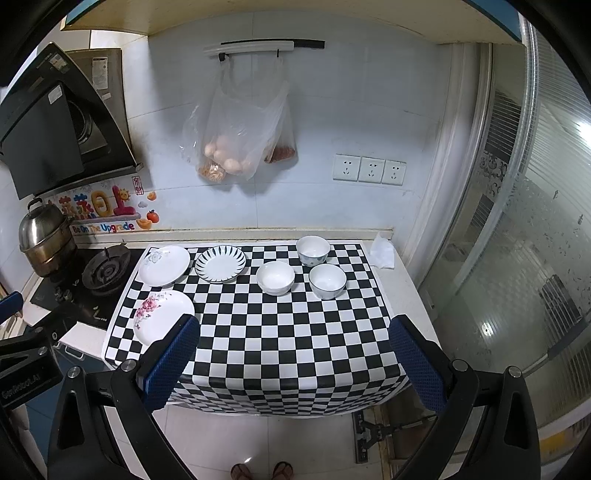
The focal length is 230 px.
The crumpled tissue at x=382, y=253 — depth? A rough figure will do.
32 inches
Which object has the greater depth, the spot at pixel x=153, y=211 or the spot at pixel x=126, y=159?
the spot at pixel x=153, y=211
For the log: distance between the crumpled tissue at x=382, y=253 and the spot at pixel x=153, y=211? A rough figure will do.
36 inches
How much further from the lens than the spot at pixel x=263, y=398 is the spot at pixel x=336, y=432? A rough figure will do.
16 inches
